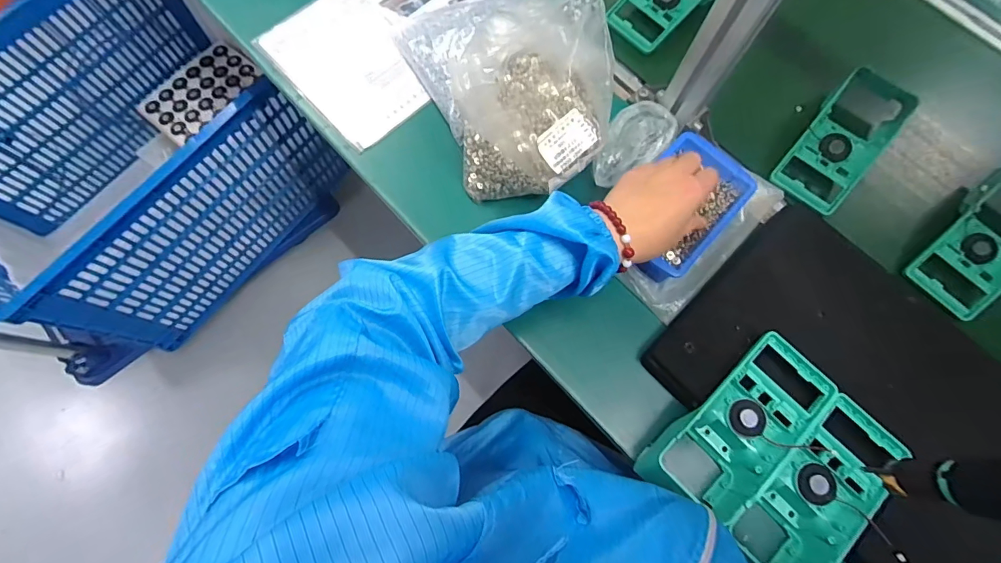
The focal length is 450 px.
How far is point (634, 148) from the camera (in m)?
0.50
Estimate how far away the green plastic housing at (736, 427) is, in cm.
44.1
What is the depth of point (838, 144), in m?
0.52
